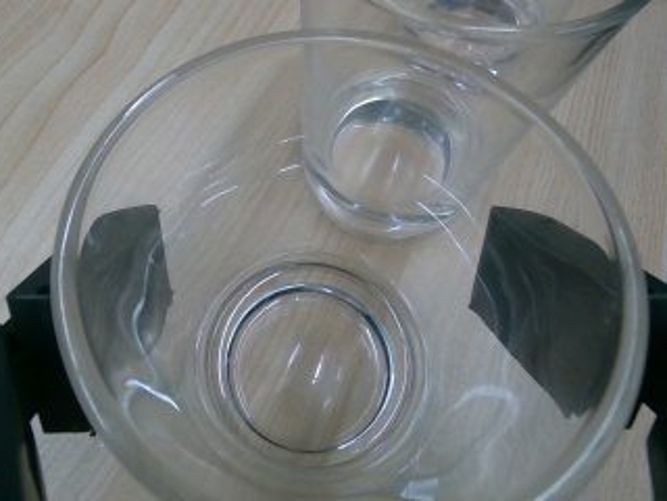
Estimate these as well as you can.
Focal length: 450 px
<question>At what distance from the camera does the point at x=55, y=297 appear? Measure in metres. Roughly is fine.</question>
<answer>0.07 metres.</answer>
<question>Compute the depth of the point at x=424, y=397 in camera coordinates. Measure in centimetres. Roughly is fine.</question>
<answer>12 centimetres.</answer>
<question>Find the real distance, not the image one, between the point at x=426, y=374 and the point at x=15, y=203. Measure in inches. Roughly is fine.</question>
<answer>6 inches.</answer>
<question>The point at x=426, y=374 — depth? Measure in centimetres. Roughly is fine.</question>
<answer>13 centimetres.</answer>
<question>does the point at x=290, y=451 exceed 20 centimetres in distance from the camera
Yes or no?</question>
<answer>No.</answer>
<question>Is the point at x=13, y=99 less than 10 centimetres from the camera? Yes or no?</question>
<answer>No.</answer>
